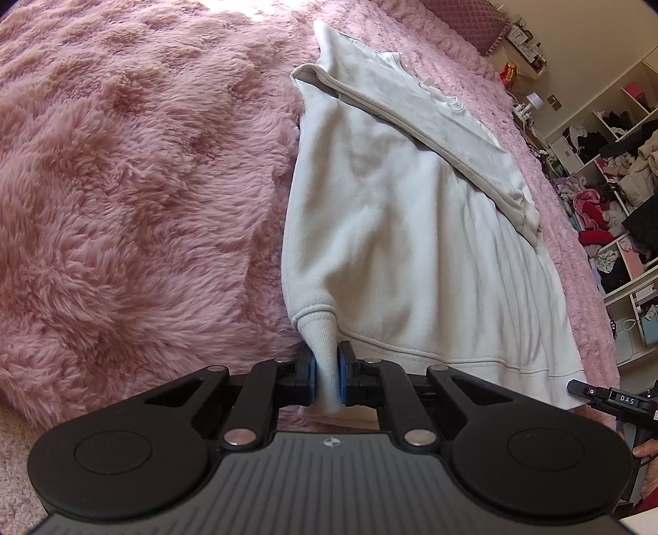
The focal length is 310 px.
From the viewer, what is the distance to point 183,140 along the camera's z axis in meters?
0.172

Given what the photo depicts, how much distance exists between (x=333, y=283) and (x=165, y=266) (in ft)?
0.297

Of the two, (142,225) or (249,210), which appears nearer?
(142,225)

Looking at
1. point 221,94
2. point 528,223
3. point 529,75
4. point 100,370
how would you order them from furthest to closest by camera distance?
point 529,75, point 528,223, point 221,94, point 100,370

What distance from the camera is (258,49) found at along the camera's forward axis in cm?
27.0

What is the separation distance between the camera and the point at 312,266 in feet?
0.554

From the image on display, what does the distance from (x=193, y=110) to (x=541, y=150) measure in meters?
1.942

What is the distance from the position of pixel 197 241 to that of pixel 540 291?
436 millimetres

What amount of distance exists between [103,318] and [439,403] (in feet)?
0.475

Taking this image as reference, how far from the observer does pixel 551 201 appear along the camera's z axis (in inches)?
27.44

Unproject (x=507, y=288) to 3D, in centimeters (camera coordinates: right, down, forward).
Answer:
(19.8, 1.8, 30.3)

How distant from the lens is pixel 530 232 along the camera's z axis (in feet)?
1.405

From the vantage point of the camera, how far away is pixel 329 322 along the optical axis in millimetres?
142

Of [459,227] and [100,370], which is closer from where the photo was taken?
[100,370]

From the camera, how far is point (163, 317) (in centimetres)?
13.4

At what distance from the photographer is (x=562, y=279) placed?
461mm

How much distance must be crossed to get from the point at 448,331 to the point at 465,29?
2210 millimetres

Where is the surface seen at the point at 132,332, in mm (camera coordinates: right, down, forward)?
(-94, 29, 124)

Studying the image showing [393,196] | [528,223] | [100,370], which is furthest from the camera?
[528,223]

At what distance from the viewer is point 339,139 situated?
24.7cm

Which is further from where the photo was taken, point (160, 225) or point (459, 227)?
point (459, 227)

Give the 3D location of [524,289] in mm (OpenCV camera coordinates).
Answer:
(244, 21, 330)

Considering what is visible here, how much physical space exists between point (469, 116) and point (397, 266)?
535 mm
